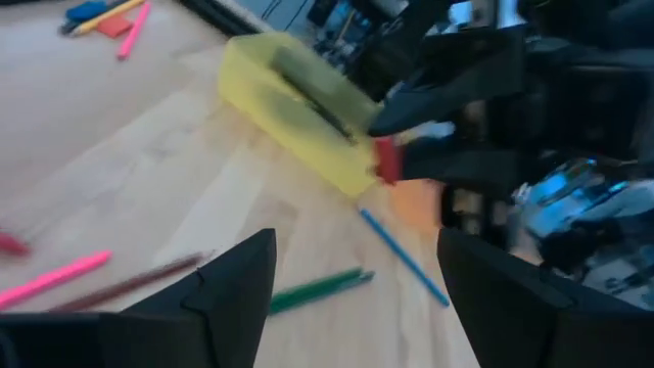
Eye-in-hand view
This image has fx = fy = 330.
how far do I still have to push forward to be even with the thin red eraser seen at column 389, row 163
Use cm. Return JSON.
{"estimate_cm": 4.8}
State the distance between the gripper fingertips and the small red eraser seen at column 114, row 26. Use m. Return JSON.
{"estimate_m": 0.436}
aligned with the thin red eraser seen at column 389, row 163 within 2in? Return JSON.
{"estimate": true}
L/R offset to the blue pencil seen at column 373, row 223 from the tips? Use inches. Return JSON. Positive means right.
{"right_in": 1.8}
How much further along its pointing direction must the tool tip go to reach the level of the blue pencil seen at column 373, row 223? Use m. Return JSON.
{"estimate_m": 0.294}
